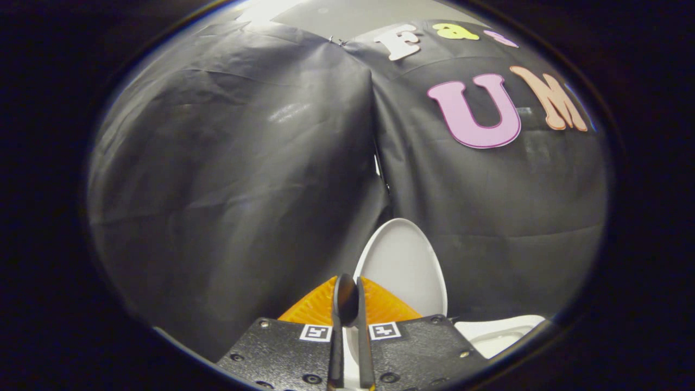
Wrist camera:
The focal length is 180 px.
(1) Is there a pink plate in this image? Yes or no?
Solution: no
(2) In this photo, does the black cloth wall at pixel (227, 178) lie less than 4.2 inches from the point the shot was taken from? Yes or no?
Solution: no
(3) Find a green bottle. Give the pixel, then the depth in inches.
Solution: not in view
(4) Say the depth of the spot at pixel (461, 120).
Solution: 18.4 inches
